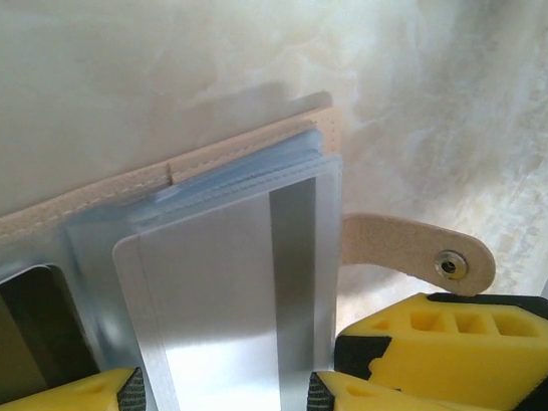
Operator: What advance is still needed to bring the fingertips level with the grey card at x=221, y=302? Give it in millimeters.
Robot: 6 mm or so.
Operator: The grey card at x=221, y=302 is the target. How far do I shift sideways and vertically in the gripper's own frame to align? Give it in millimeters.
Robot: Move the gripper 1 mm to the left and 20 mm up.
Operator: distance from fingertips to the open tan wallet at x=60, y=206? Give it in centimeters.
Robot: I estimate 5.5 cm.
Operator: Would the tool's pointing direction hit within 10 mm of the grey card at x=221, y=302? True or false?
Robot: False.
